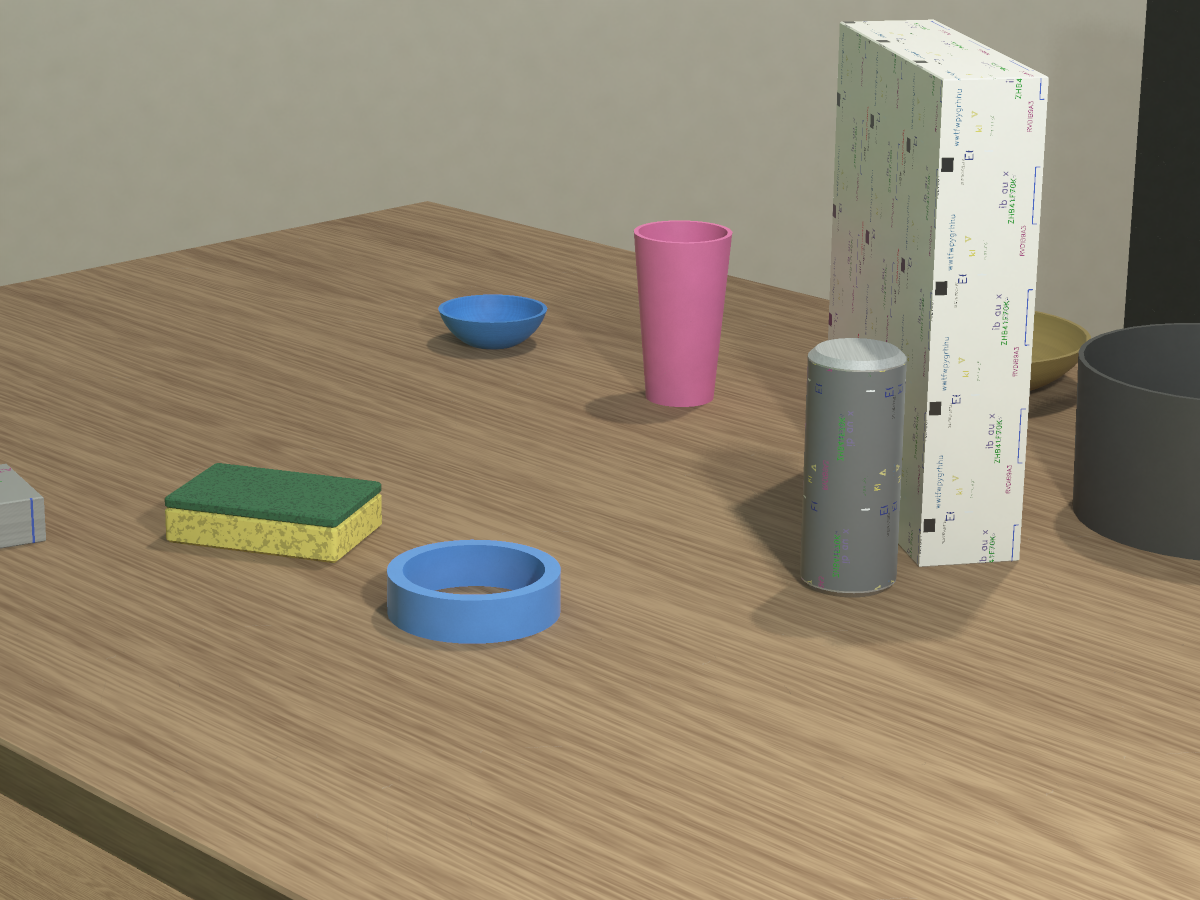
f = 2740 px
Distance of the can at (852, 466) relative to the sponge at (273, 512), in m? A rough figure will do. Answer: Approx. 0.3 m
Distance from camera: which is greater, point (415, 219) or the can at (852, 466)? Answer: Point (415, 219)
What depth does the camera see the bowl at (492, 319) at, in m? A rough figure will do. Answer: Approx. 2.0 m
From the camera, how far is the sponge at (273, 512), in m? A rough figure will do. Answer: Approx. 1.5 m
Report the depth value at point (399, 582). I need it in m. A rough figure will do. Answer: Approx. 1.4 m
